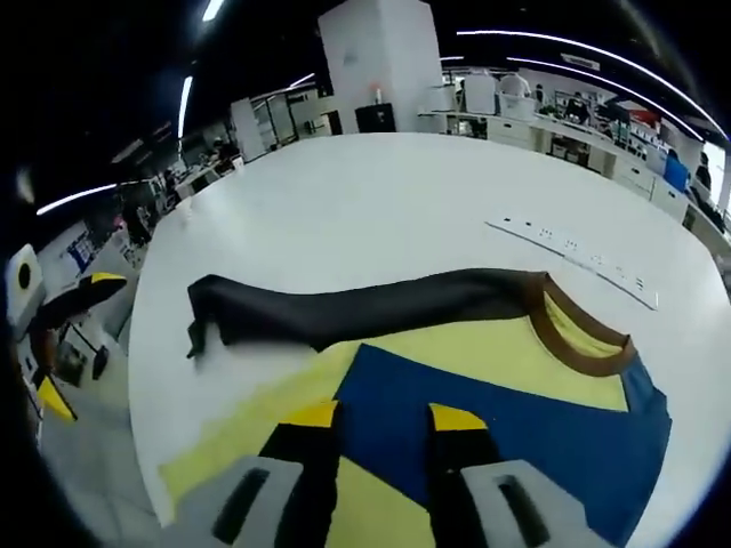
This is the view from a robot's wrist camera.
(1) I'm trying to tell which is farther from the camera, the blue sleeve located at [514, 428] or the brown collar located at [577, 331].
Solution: brown collar
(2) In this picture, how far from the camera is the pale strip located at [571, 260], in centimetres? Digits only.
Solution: 23.6
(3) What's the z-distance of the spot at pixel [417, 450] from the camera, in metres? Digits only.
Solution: 0.134
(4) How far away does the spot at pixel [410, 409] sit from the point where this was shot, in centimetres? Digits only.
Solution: 15.5
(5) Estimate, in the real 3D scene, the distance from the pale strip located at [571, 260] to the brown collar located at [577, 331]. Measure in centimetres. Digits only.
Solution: 12.2
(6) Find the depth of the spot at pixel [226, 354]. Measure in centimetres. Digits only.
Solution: 21.8
